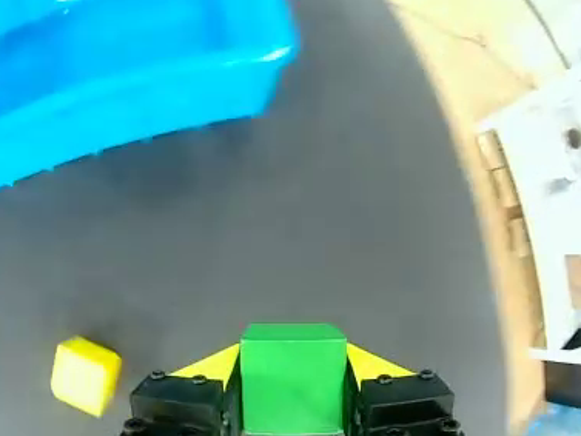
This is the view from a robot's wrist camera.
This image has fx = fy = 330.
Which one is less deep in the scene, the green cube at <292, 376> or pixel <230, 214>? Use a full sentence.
When the green cube at <292, 376> and pixel <230, 214> are compared by distance to the camera, the closer is the green cube at <292, 376>.

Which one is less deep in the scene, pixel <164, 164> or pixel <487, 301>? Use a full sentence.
When pixel <164, 164> and pixel <487, 301> are compared by distance to the camera, the closer is pixel <164, 164>.

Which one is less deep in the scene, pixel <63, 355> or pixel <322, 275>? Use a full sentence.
When pixel <63, 355> and pixel <322, 275> are compared by distance to the camera, the closer is pixel <63, 355>.

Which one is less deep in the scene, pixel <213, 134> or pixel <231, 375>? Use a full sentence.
When pixel <213, 134> and pixel <231, 375> are compared by distance to the camera, the closer is pixel <231, 375>.

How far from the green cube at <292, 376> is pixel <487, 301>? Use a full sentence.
In the real scene, pixel <487, 301> and the green cube at <292, 376> are separated by 21.2 cm, point to point.

